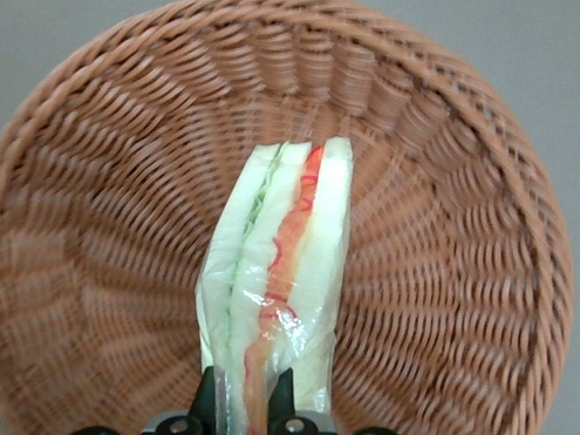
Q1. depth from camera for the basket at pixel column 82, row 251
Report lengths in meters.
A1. 0.259 meters

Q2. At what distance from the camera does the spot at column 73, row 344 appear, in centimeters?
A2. 25.9 centimeters

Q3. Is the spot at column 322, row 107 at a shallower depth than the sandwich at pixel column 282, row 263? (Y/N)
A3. N

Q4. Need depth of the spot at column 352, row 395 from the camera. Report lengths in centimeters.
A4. 25.9 centimeters

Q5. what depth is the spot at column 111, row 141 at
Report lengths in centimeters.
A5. 24.4 centimeters

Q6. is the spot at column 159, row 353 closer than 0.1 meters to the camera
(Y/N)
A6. N

